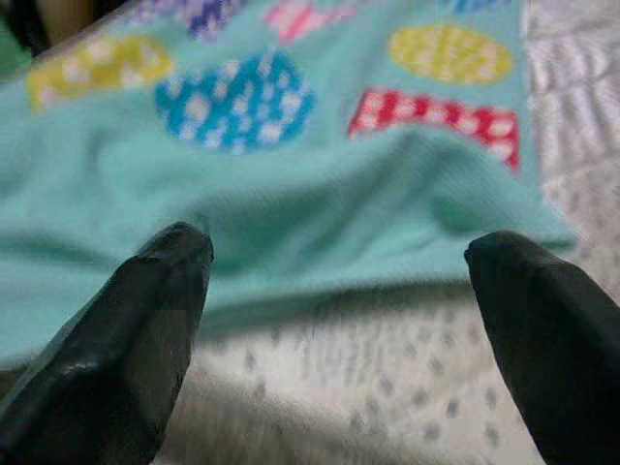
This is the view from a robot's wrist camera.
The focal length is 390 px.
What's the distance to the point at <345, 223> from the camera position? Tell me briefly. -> 8.7 inches or so.
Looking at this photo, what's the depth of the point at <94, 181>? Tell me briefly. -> 10.2 inches from the camera.
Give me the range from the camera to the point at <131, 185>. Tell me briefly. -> Its depth is about 10.3 inches.
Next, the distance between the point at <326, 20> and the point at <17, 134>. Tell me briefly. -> About 13.5 inches.
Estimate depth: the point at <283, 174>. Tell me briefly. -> Roughly 8.2 inches from the viewpoint.
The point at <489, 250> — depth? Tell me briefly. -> Approximately 3.7 inches.
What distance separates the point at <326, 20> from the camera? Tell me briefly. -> The point at <326, 20> sits about 18.3 inches away.
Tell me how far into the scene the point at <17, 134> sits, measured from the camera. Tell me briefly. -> The camera is 11.0 inches from the point at <17, 134>.
